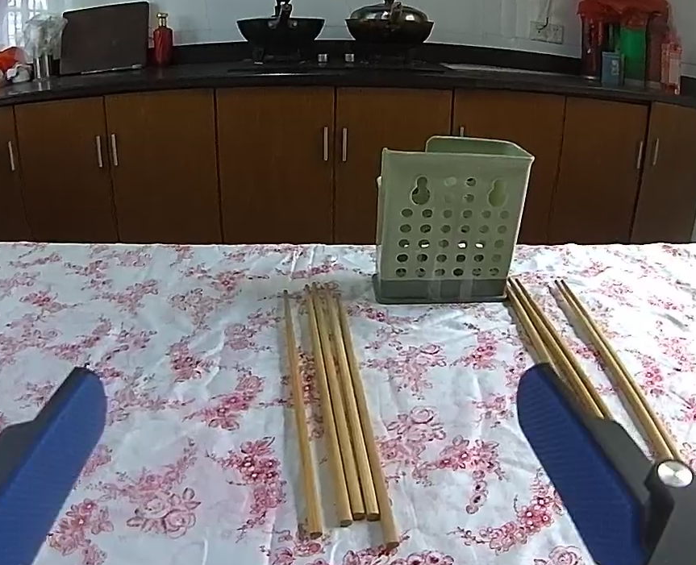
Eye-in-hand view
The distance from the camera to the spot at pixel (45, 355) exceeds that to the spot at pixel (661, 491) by 28.1 cm.
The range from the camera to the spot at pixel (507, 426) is 31.4 cm.
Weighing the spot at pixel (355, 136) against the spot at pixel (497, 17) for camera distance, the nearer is the spot at pixel (355, 136).
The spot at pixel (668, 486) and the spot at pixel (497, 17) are 225.4 cm apart.
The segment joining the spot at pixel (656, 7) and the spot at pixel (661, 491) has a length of 243.1 cm.
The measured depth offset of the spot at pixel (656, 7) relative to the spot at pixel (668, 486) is 159.0 cm.
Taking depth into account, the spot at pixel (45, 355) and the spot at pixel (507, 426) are 35.7 cm apart.
